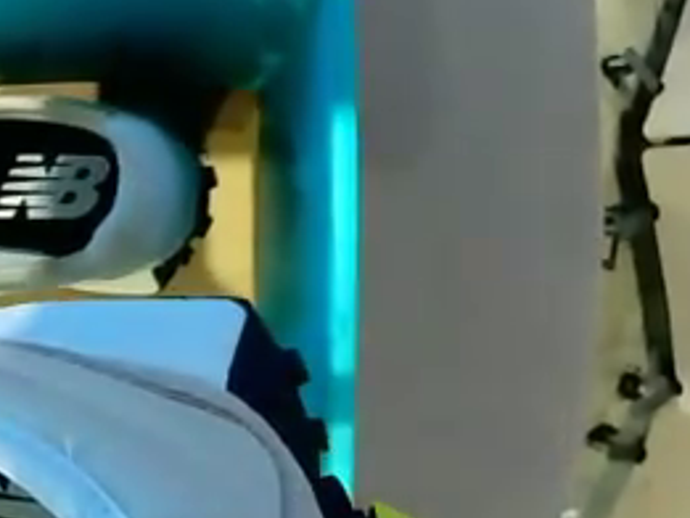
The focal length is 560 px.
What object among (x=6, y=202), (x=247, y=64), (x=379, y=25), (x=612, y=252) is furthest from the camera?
(x=612, y=252)

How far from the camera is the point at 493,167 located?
34.1 centimetres

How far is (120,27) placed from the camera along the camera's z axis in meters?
0.193

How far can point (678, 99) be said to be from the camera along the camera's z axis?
3.672 ft

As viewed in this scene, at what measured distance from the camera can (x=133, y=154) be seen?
6.36 inches

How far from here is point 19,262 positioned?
18.3 centimetres

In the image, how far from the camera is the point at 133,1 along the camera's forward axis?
0.171m

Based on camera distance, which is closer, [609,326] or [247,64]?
[247,64]

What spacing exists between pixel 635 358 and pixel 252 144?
4.658ft

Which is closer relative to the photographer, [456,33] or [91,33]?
[91,33]

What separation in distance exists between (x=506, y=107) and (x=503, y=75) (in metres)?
0.021

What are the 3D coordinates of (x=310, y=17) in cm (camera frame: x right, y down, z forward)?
(-1.1, -8.4, 18.0)

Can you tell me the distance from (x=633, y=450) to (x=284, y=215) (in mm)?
1450

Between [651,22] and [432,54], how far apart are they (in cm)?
141.7

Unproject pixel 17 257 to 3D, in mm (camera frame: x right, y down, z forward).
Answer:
(-123, -2, 185)

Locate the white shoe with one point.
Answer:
(96, 440)

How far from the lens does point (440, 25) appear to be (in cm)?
32.3

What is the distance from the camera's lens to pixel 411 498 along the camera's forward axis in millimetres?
342
